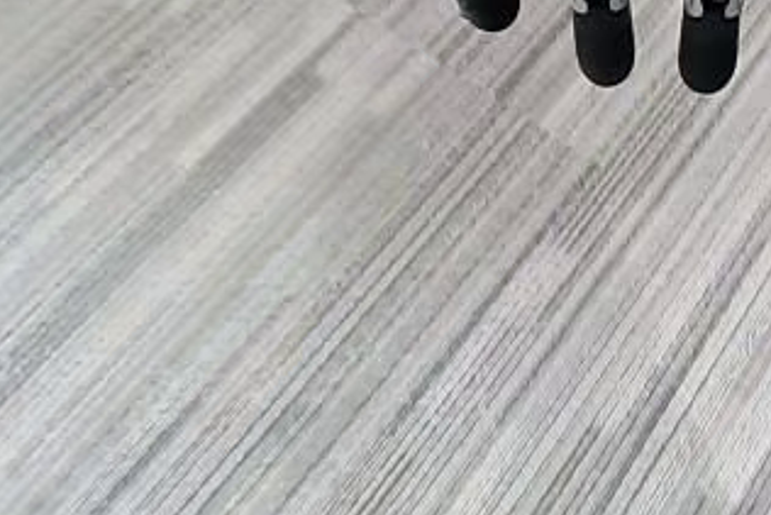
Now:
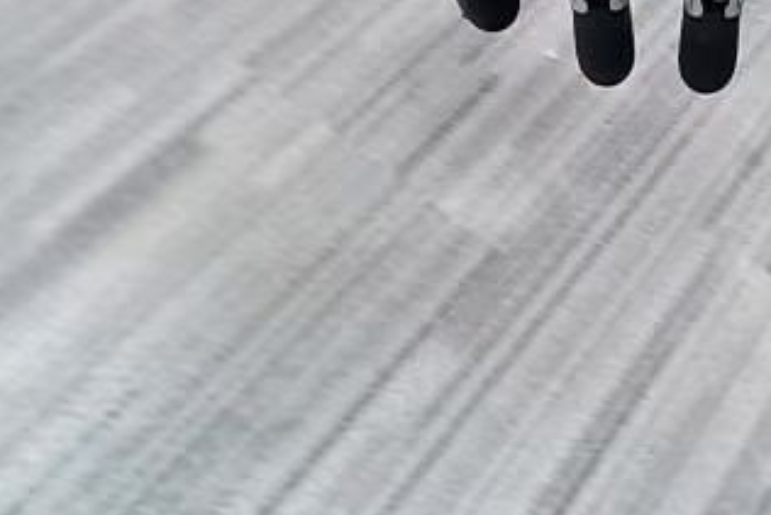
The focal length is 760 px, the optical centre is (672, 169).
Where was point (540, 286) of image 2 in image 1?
[637, 193]
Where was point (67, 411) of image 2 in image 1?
[231, 315]
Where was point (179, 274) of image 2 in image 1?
[314, 193]
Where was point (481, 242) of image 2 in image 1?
[581, 156]
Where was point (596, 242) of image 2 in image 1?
[684, 152]
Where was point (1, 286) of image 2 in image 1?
[158, 210]
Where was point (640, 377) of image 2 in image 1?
[735, 270]
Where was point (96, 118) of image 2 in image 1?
[220, 57]
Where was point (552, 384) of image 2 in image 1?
[656, 279]
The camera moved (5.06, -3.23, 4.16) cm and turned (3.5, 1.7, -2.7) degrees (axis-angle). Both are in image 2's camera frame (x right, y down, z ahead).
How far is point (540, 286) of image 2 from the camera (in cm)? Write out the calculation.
Same point in image 1: (637, 193)
Lens distortion: small
Without the rotation = (637, 193) rotated by (-3.5, -1.7, 2.7) degrees = (612, 237)
Shift in x = 612 - 540 = 72 px
Pixels from centre = 612 - 672 = -60 px
Depth = (focal length × move right - pixels from centre × move ahead) / shift = (760 × 5.06 - (-60) × 4.16) / 72 = (3845.6 - (-249.6)) / 72 = 4095.2 / 72 = 56.9 cm
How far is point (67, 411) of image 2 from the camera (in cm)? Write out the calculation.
Same point in image 1: (231, 315)
Lens distortion: small
Without the rotation = (231, 315) rotated by (-3.5, -1.7, 2.7) degrees = (187, 345)
Shift in x = 187 - 67 = 120 px
Pixels from centre = 187 - 672 = -485 px
Depth = (focal length × move right - pixels from centre × move ahead) / shift = (760 × 5.06 - (-485) × 4.16) / 120 = (3845.6 - (-2017.6)) / 120 = 5863.2 / 120 = 48.9 cm
